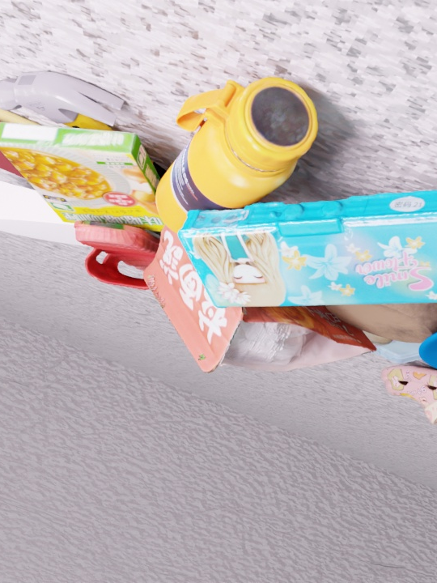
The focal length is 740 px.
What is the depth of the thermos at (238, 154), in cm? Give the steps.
Opposite edges: (157, 187), (318, 127)
True size across the line of sight: about 14.2 cm
Size in pixels = sqrt((318 - 157)^2 + (187 - 127)^2) = 172 px
Depth = focal length * true size / size in pixels = 740 * 14.2 / 172 = 61.1 cm
